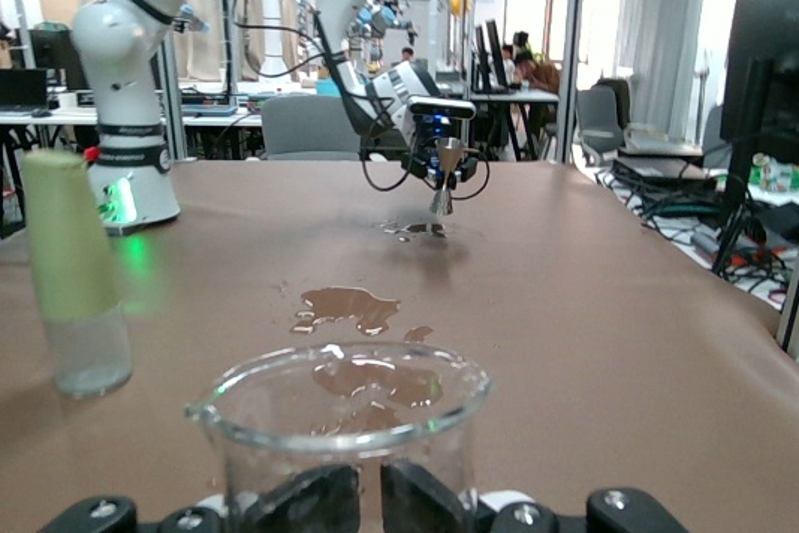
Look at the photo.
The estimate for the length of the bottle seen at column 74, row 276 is 24.0 cm.
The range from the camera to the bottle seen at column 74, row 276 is 53.4 cm.
